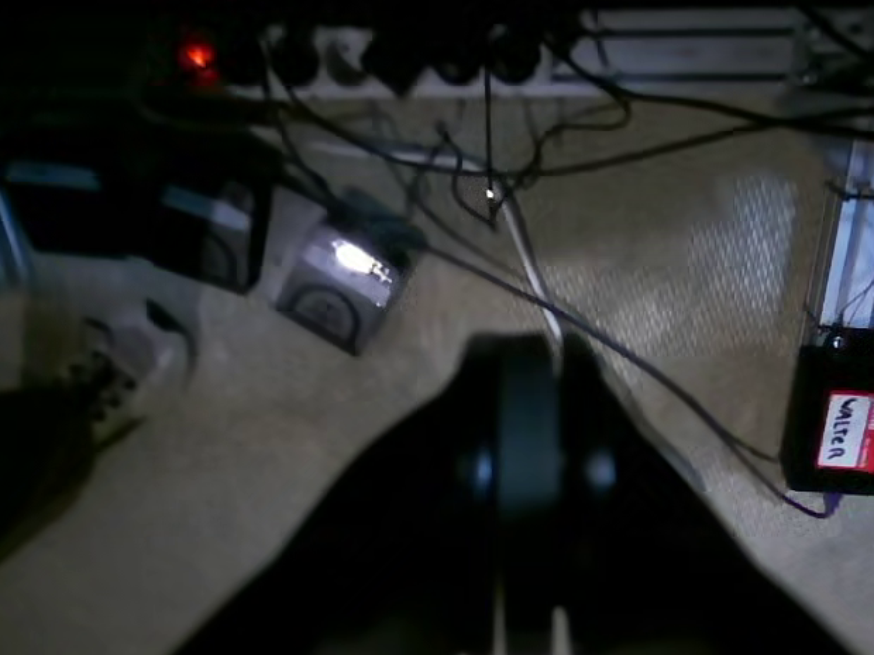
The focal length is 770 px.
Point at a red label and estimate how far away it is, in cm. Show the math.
Location: (853, 427)
Endpoints: (845, 470), (863, 391)
Apparent size = sqrt((863 - 845)**2 + (470 - 391)**2) = 81 px
Real size ~ 6.9 cm
Distance from the camera = focal length * real size / apparent size = 770 * 6.9 / 81 = 65.6 cm
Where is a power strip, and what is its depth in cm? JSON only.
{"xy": [450, 55], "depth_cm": 54.2}
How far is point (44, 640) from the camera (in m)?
1.020
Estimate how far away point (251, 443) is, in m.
0.837
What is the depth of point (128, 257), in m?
0.709
